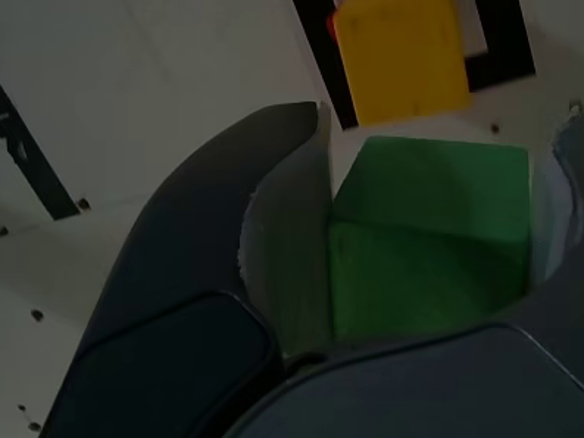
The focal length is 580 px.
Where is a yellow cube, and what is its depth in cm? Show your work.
Position in the image: (397, 31)
Opposite edges: (344, 63), (461, 39)
Size in the image = √((461 - 344)² + (63 - 39)²) = 119 px
Real size ≈ 4.7 cm
Depth = focal length · real size / size in the image = 580 · 4.7 / 119 = 22.9 cm
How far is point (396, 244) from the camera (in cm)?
10.4
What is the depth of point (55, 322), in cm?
38.7
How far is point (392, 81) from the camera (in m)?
0.23
